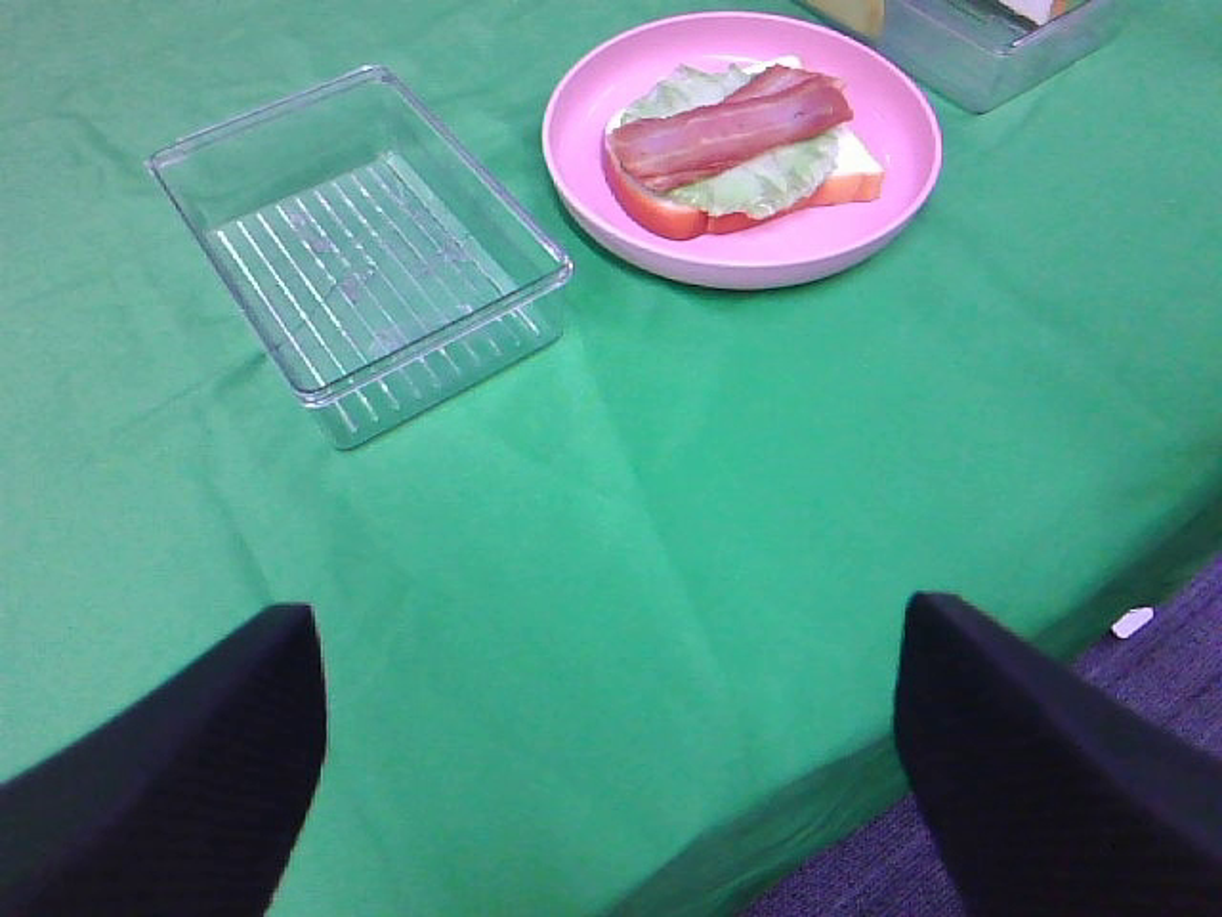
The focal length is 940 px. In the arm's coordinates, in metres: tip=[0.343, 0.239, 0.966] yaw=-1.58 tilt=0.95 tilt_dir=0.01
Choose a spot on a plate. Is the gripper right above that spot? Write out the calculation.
Plate: pixel (812, 243)
Where the gripper would land: (608, 905)
Offset right in the image ≈ 0.105 m
Offset up in the image ≈ 0.308 m
Image right, in the arm's axes = (cos(yaw), sin(yaw)) = (cos(-1.58), sin(-1.58)) = (-0.009, -1.000)
Image up, in the arm's axes = (-sin(yaw), cos(yaw)) = (1.000, -0.009)
Move = offset right * image right + offset up * image up = 0.105 * (-0.009, -1.000) + 0.308 * (1.000, -0.009) = (0.307, -0.108) m
Goal = tip + move = (0.343, 0.239) + (0.307, -0.108) = (0.650, 0.131) m
Distance to move = sqrt(0.307^2 + (-0.108)^2) = 0.325 m
Lined up (within 0.02 m)? 0.325 >= 0.02, so no
